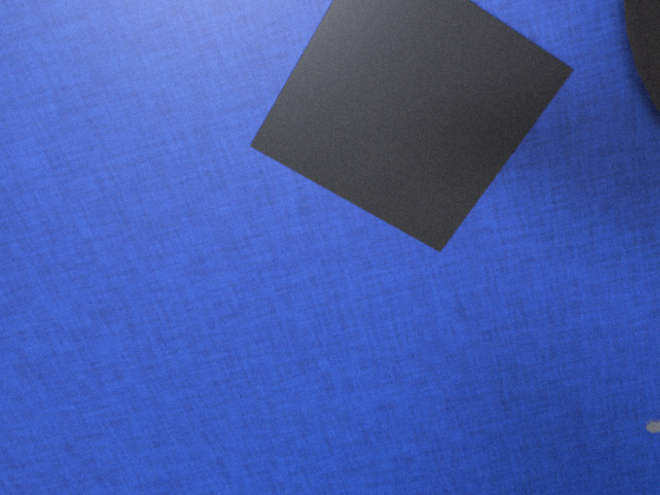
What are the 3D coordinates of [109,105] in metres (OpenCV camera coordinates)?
(-0.097, -0.063, 0.348)

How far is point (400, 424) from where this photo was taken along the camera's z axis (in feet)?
1.386

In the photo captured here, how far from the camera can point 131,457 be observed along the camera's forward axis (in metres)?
0.437

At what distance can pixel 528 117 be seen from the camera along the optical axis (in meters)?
0.339

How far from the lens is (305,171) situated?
13.93 inches

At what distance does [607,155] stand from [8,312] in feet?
0.989

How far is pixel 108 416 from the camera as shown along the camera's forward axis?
1.393 ft

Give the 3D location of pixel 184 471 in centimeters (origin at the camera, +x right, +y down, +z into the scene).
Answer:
(-8.2, 12.6, 44.1)

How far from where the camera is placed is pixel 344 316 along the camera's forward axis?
1.288 feet

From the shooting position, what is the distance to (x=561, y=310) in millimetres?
388

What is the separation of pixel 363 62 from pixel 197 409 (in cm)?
20.7

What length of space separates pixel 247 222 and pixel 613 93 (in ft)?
0.581

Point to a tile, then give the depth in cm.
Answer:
(409, 101), 33.8 cm

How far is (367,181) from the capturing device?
0.355 m
